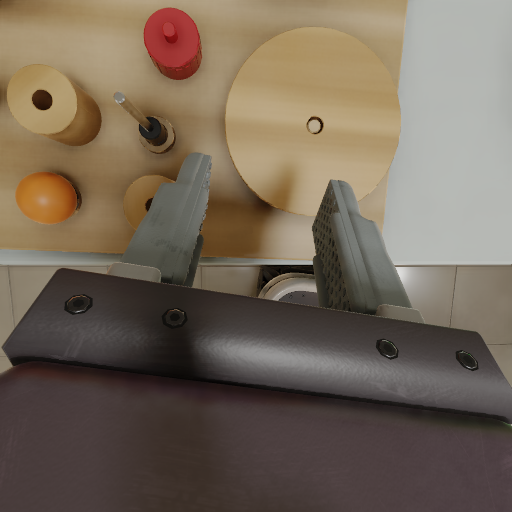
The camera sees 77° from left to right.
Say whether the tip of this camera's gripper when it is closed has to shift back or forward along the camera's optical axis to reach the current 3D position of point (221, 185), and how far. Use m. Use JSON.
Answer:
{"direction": "forward", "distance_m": 0.086}

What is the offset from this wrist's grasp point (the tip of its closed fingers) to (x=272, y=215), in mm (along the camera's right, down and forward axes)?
(8, -2, 93)

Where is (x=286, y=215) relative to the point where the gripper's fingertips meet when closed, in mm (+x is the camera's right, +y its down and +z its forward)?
(19, -2, 94)

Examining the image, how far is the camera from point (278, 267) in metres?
1.102

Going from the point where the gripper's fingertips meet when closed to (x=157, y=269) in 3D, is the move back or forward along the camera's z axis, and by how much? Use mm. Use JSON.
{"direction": "back", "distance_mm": 69}

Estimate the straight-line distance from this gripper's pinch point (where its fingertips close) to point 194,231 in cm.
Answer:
6.0

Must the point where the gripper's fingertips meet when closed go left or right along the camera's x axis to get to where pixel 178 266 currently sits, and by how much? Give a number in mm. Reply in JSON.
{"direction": "left", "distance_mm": 25}

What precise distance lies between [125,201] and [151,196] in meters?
0.016

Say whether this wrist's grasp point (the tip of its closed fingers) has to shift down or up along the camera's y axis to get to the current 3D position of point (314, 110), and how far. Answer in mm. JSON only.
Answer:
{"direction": "up", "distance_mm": 67}

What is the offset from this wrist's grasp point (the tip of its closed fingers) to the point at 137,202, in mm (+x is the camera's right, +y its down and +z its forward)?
(-77, -4, 46)

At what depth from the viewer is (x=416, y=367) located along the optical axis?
0.064 metres

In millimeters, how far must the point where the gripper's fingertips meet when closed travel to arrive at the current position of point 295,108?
94

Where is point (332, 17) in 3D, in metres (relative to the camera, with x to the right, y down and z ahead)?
(0.054, -0.167, 0.226)

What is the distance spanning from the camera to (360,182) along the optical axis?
22.3 centimetres

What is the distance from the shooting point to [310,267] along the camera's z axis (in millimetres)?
1112

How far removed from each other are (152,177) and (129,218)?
0.095ft

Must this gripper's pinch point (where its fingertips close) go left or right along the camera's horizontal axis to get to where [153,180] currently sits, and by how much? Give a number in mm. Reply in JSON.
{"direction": "left", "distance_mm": 67}

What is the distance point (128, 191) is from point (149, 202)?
0.048 feet

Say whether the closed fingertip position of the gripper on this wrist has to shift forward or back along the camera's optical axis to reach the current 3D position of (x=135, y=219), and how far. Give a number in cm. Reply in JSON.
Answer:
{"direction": "forward", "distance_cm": 4.8}

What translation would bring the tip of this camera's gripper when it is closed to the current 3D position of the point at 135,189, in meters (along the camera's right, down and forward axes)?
(-0.078, -0.011, 0.045)
